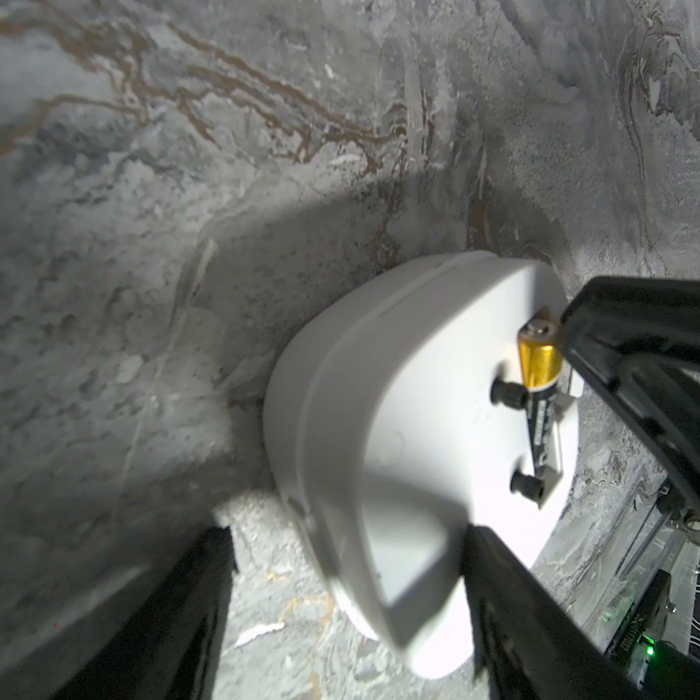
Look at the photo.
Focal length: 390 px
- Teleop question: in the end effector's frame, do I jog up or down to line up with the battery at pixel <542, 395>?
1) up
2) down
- 1)
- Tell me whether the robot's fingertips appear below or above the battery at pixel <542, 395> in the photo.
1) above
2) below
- 2)
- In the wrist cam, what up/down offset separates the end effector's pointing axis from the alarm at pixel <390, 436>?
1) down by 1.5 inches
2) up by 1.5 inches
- 2)
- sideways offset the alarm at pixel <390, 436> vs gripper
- right by 0.3 inches
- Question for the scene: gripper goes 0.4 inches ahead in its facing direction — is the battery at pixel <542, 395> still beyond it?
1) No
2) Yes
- 2)
